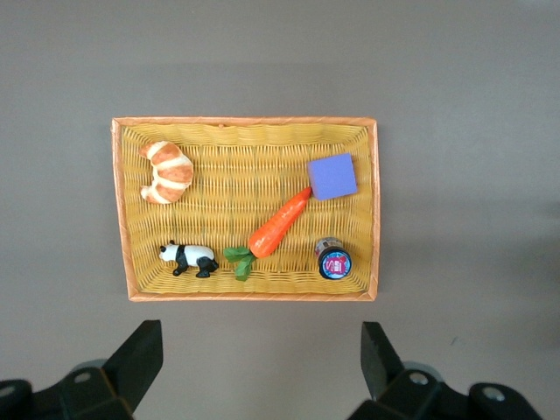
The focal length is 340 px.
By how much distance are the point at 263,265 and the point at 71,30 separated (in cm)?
49.4

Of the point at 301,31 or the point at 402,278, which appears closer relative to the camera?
the point at 301,31

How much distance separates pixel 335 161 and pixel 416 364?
404 mm

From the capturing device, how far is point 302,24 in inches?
21.39

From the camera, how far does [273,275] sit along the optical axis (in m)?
0.582

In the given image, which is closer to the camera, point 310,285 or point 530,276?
point 310,285

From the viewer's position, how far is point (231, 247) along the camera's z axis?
584 millimetres

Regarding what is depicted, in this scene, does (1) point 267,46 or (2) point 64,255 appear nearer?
(1) point 267,46

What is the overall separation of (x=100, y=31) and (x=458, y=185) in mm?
646

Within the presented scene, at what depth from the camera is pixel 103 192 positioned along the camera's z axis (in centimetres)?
57.5

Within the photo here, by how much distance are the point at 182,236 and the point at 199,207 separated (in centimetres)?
5.9

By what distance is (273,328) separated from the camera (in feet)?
2.004

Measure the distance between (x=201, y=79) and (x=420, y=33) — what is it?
364 mm

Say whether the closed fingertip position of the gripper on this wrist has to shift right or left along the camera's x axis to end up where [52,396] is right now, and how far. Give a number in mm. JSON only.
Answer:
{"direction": "left", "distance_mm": 59}

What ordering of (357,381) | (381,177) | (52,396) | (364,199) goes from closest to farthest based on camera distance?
(52,396)
(364,199)
(381,177)
(357,381)

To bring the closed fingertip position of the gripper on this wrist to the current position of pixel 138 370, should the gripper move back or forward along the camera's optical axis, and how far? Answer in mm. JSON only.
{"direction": "back", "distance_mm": 37}

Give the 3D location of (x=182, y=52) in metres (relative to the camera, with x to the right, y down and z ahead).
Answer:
(-0.163, -0.262, 0.546)

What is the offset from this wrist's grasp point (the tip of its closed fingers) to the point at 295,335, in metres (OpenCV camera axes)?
(0.033, 0.158, 0.448)

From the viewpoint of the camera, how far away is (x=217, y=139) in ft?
1.784

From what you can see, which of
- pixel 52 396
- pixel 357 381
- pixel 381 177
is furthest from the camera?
pixel 357 381

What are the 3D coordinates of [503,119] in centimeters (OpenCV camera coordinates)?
(37.2, -15.9, 56.6)

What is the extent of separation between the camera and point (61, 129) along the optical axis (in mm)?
560

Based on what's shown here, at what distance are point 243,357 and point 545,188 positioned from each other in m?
0.610

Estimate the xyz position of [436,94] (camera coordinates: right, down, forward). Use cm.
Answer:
(25.5, -19.9, 56.0)

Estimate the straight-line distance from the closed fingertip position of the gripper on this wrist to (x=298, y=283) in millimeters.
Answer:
411

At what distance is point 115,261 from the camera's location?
591mm

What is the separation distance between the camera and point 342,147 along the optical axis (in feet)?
1.835
